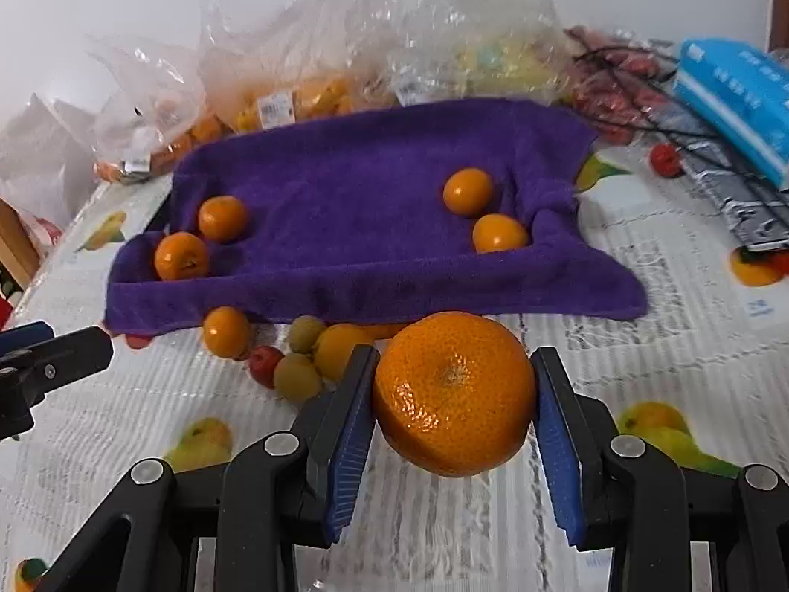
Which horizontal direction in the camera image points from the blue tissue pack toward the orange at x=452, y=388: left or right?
left
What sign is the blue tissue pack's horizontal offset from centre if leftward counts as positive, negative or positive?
negative
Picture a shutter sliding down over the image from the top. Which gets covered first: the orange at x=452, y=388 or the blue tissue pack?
the blue tissue pack
